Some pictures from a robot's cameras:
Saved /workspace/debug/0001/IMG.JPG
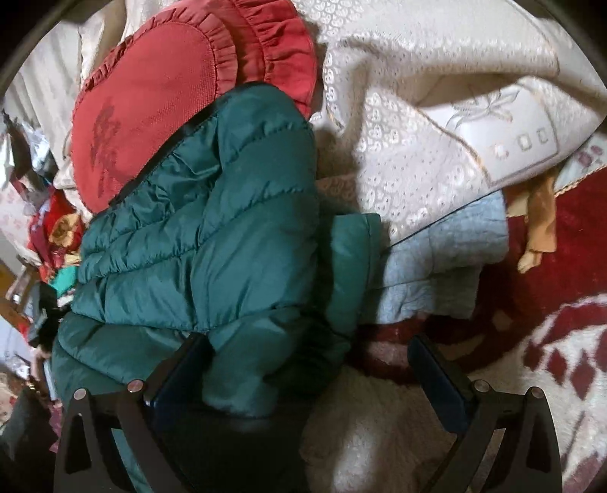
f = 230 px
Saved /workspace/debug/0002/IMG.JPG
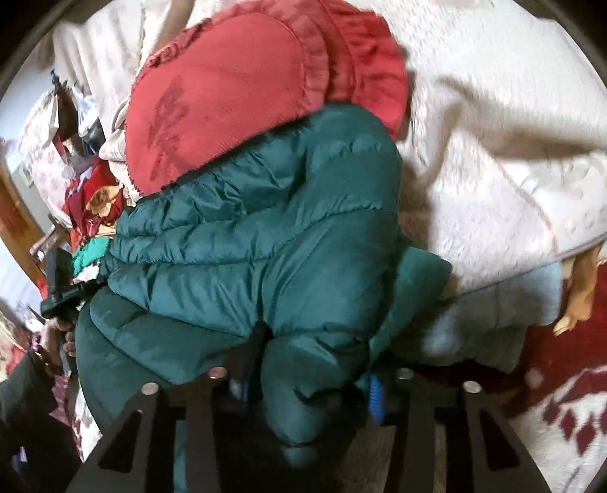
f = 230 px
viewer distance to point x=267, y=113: 0.17m
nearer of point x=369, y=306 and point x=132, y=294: point x=369, y=306
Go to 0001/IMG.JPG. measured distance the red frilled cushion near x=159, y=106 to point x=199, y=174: 0.11m
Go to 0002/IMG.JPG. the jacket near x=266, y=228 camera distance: 0.14m
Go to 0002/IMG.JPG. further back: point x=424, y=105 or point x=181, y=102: point x=181, y=102
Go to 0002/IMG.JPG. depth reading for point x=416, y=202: 0.19m
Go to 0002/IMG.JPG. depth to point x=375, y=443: 0.11m
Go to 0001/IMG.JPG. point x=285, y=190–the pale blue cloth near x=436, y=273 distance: 0.10m
